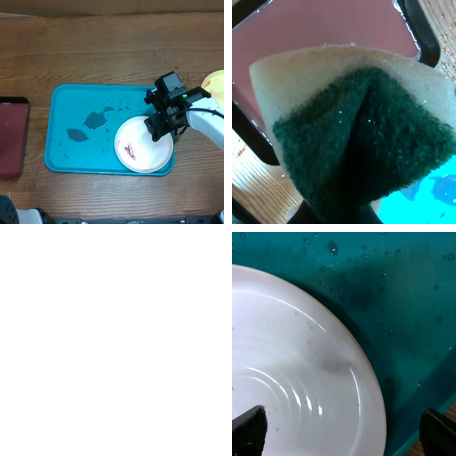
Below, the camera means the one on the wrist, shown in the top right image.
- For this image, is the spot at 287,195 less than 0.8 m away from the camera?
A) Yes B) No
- A
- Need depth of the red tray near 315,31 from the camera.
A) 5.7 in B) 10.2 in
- B
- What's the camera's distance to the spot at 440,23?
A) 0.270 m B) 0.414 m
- A
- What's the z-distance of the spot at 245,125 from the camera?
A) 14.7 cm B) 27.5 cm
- B
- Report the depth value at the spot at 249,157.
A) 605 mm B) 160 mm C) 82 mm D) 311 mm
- D
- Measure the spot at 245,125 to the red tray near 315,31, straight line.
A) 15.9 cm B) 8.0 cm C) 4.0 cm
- A
